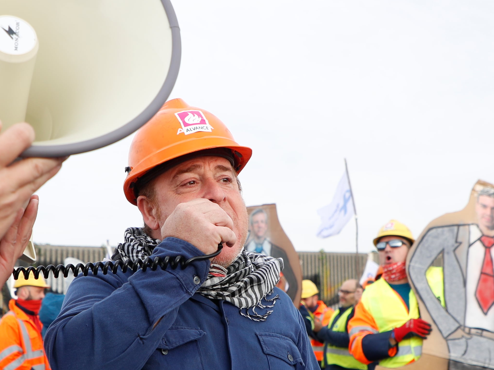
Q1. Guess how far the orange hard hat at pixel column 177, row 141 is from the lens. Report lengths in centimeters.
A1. 243 centimetres

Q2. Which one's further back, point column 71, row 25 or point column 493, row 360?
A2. Point column 493, row 360

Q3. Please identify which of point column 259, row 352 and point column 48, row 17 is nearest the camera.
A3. Point column 48, row 17

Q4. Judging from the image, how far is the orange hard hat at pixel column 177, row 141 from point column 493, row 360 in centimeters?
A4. 271 centimetres

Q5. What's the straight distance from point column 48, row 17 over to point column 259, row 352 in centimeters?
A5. 99 centimetres

